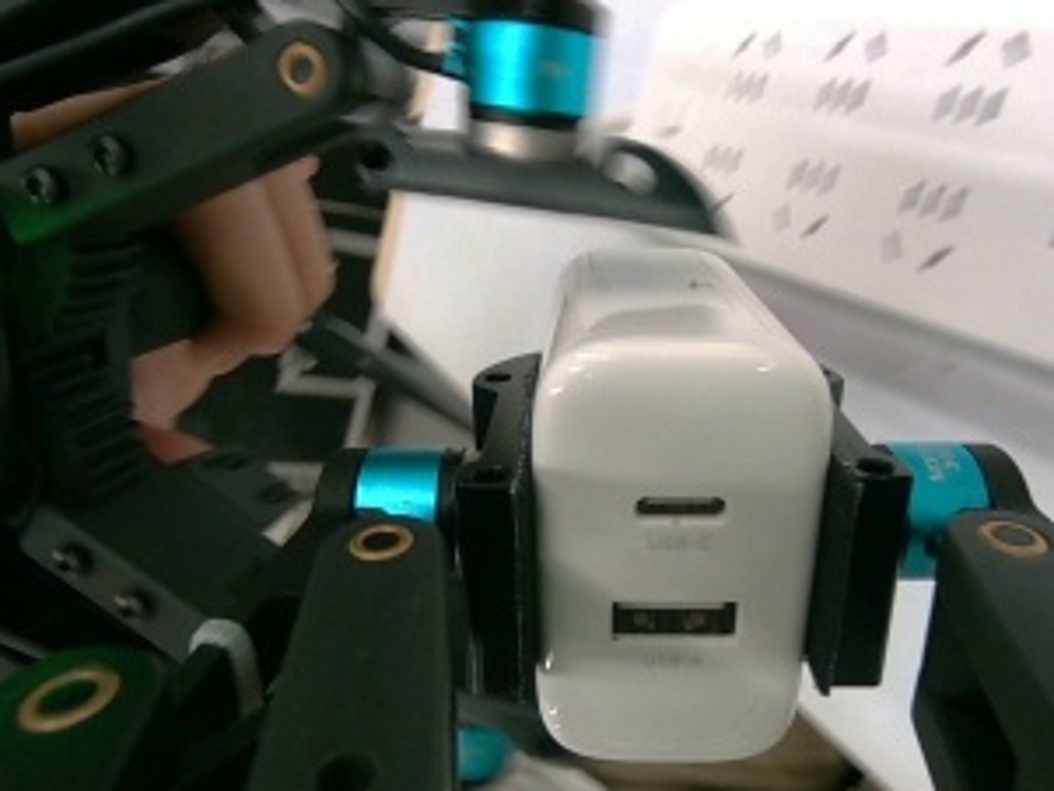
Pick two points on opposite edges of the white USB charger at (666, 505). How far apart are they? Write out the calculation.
Real size: about 3.0 cm
Edges: (537, 505), (821, 505)
Size in pixels = 821 - 537 = 284 px
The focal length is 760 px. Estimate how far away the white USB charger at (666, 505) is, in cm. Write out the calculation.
Distance from the camera = focal length * real size / size in pixels = 760 * 3.0 / 284 = 8.0 cm
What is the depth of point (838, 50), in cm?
23.0
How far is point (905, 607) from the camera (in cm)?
22.2
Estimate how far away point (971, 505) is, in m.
0.082
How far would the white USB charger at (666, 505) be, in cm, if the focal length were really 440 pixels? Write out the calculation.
Distance from the camera = focal length * real size / size in pixels = 440 * 3.0 / 284 = 4.6 cm
